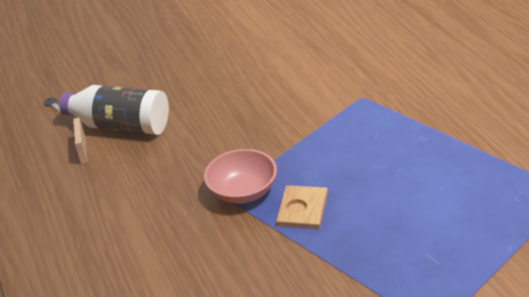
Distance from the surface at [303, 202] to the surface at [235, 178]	98 mm
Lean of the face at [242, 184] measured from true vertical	90 deg
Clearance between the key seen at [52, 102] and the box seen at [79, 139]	68 mm
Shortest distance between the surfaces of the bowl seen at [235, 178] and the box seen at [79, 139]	177 mm
